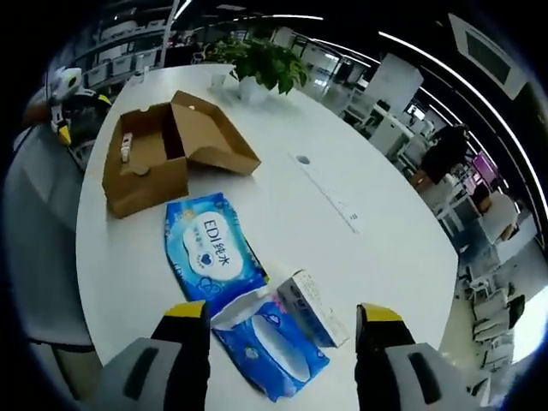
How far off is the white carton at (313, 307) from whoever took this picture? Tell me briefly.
Looks like 20.8 cm.

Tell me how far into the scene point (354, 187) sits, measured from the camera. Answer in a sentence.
I'd estimate 51.1 cm.

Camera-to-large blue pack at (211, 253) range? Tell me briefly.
23.7 cm or so.

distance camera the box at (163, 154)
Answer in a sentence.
It's 34.4 cm away.

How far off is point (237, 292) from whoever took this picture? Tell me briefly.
About 21.2 cm from the camera.

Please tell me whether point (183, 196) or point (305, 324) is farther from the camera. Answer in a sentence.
Point (183, 196) is farther.

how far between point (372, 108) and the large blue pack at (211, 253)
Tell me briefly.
Best guess: 330.1 cm.

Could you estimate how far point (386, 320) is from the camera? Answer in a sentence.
It's 7.4 cm away.

